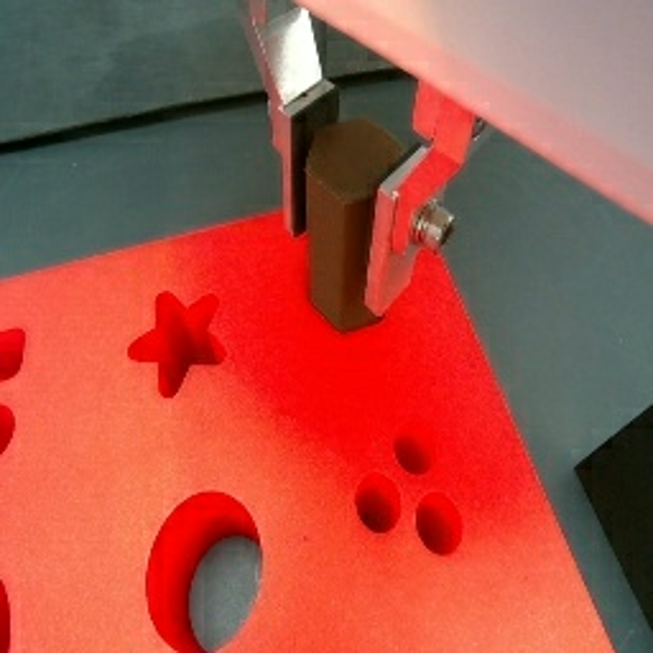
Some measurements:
| distance camera to the spot at pixel (610,447) | 6 inches |
| the red block at (281,434)/the star at (174,340) farther from lens | The star |
| greater camera distance (the brown six-sided peg at (335,187), the spot at pixel (411,317)) | The spot at pixel (411,317) |
